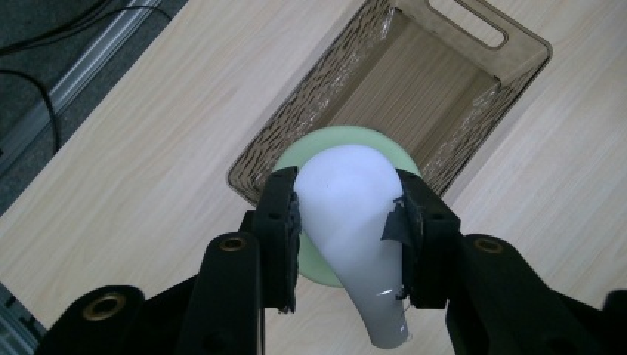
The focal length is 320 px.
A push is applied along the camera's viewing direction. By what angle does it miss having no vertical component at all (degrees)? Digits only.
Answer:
84
